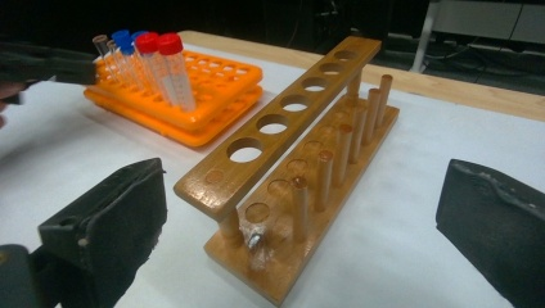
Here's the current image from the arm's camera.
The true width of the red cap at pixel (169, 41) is 2cm.
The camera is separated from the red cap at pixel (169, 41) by 23cm.
